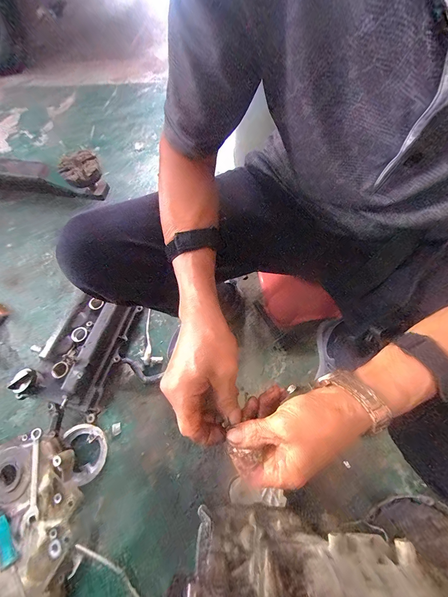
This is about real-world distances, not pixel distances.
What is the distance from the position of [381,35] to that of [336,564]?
0.55m

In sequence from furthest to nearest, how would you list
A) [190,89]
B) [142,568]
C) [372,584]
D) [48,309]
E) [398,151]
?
[48,309]
[142,568]
[372,584]
[190,89]
[398,151]

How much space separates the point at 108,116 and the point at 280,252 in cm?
101.3

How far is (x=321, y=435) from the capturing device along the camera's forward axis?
0.20 metres

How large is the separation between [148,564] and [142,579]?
0.02 metres

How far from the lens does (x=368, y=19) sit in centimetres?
15.6

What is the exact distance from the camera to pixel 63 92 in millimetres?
1006

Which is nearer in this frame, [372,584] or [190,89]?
[190,89]

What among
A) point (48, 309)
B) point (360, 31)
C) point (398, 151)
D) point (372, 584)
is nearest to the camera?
point (360, 31)

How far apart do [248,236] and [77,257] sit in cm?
24.9

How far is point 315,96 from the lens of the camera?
0.673ft

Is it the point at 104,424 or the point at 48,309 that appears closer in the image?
the point at 104,424

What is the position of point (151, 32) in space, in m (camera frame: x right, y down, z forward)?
(-0.374, -1.368, 1.285)

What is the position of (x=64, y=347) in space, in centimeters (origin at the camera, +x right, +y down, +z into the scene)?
(-37.6, 11.5, 58.9)

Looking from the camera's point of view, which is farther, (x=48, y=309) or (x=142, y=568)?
(x=48, y=309)

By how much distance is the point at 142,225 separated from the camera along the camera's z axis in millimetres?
352

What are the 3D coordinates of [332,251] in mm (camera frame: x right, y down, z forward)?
(163, -71, 376)

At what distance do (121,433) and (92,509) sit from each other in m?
0.14

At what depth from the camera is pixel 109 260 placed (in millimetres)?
356

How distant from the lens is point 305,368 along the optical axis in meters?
0.63

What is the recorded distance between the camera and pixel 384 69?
0.565 feet

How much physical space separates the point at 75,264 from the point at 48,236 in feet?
1.94

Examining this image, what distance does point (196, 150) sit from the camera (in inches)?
10.91
